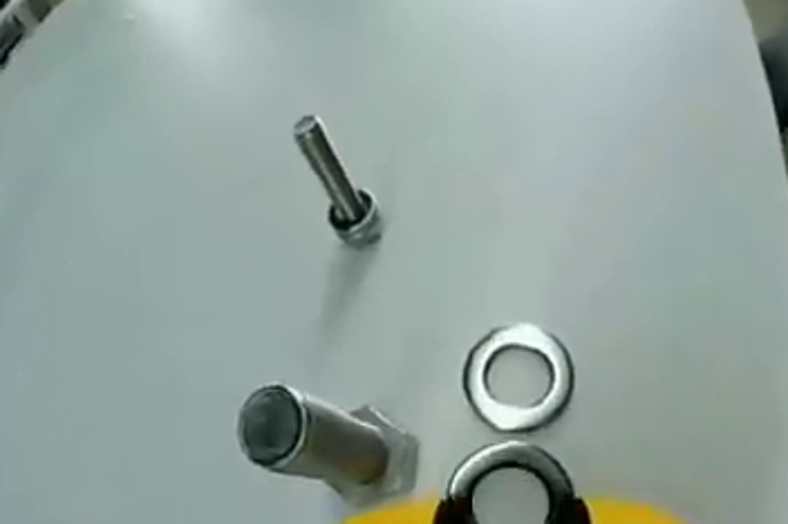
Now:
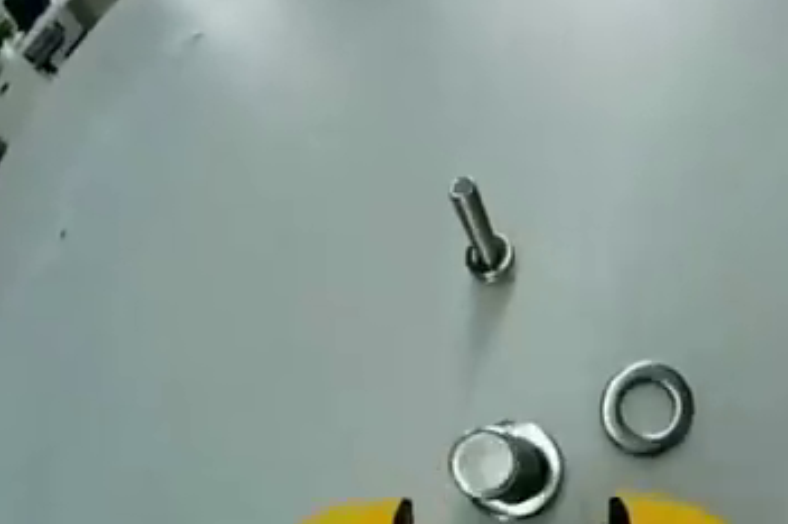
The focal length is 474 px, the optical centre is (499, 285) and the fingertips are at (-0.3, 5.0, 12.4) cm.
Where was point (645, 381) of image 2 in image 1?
[517, 347]
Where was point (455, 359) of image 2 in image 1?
[313, 323]
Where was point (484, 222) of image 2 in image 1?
[338, 170]
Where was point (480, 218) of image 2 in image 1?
[330, 163]
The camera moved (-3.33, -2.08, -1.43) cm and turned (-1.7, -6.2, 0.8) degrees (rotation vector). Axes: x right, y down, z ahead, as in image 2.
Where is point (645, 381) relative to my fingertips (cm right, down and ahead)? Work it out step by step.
Same point in image 1: (517, 347)
Lens distortion: too large to triangulate
Estimated depth: about 17.8 cm
Right of the camera: about 5.7 cm
Down from the camera: about 3.7 cm
From the fingertips = (right, down, depth) - fingertips = (5.7, 3.7, 17.8) - (-0.3, 5.0, 12.4) = (6.0, -1.3, 5.4) cm
Between the fingers? no
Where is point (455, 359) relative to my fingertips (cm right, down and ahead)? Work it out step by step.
Same point in image 1: (313, 323)
Lens distortion: too large to triangulate
Estimated depth: about 19.6 cm
Right of the camera = (x - centre x) * depth / focal length = (455 - 499) * 19.6 / 474 = -1.8 cm
Down from the camera = (y - centre y) * depth / focal length = (359 - 285) * 19.6 / 474 = 3.1 cm
From the fingertips = (right, down, depth) - fingertips = (-1.8, 3.1, 19.6) - (-0.3, 5.0, 12.4) = (-1.5, -1.9, 7.2) cm
Between the fingers? no
